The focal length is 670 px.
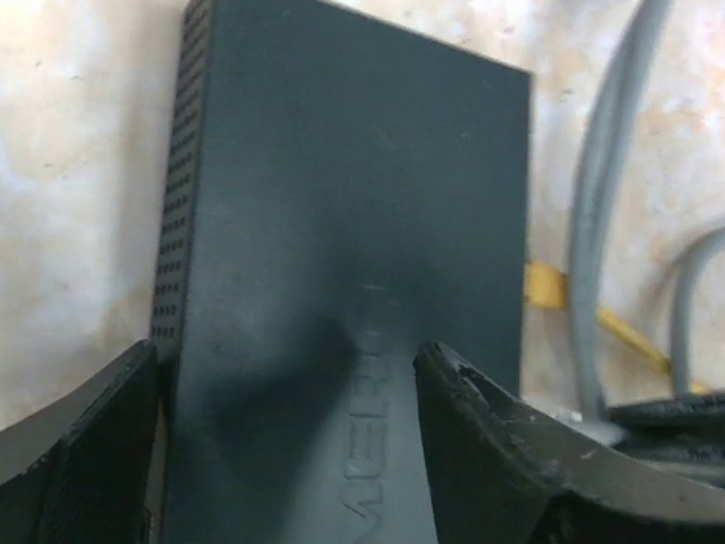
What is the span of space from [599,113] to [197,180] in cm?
15.1

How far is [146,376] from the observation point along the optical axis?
0.125 m

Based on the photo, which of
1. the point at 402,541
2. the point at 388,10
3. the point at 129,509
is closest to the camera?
the point at 129,509

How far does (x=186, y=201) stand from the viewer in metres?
0.146

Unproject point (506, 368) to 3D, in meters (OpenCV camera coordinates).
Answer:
(0.038, 0.026, 0.184)

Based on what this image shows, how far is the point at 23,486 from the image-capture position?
2.78 inches

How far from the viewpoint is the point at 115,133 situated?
0.522ft

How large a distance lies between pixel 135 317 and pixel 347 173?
6.2 cm

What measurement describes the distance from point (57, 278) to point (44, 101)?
0.139ft

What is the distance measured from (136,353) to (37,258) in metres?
0.038

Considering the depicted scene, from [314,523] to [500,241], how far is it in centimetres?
8.9

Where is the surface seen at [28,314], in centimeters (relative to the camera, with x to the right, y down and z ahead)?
(-7.7, 1.0, 14.5)

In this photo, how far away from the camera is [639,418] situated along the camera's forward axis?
0.206 metres

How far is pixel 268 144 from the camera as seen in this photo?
0.152 m

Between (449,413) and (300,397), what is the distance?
4.6cm

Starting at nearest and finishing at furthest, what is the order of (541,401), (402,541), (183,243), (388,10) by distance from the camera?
(183,243) → (402,541) → (388,10) → (541,401)

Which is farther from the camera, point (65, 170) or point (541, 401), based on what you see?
point (541, 401)

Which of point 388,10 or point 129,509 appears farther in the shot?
point 388,10

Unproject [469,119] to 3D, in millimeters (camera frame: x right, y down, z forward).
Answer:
(28, -41, 186)

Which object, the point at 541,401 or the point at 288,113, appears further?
the point at 541,401

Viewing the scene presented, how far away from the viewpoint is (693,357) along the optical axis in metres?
0.273

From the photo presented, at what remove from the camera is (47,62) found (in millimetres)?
152

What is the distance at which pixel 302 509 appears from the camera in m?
0.150
